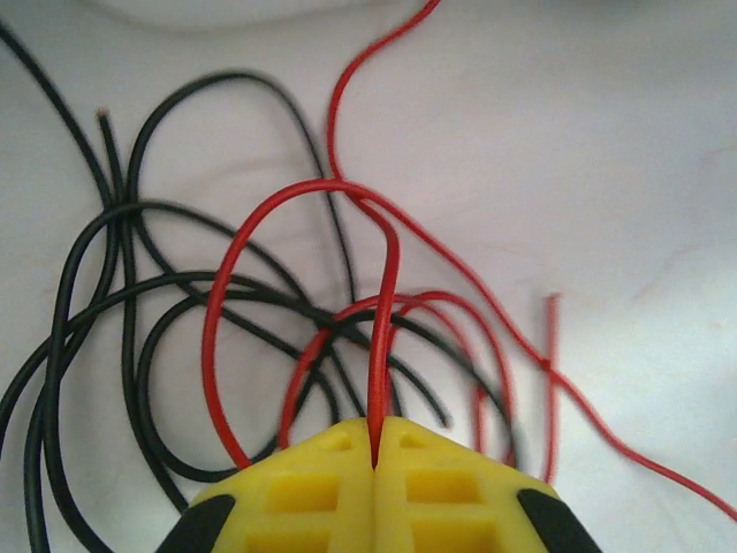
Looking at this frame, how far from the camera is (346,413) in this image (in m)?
0.144

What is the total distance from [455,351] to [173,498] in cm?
9.6

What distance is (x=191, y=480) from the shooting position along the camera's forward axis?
12.8cm

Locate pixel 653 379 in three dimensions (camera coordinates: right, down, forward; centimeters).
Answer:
(11.5, 4.2, 18.1)

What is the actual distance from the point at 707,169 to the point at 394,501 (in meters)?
0.227

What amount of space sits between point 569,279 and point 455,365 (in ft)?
0.197

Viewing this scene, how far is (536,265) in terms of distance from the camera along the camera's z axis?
0.567 ft

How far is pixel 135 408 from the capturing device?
0.124 meters

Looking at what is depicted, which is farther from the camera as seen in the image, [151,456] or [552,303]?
[552,303]

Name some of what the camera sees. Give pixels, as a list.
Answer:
- red cable (385, 300)

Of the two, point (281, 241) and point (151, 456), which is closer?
point (151, 456)

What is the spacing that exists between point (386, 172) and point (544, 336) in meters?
0.085

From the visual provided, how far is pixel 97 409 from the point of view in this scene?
4.88 inches

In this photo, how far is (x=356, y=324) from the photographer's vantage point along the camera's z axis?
0.468 ft

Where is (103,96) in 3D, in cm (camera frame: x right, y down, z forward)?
(-8.1, -5.5, 13.6)

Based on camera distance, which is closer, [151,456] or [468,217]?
[151,456]

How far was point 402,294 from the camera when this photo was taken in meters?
0.154

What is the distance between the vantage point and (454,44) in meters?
0.177
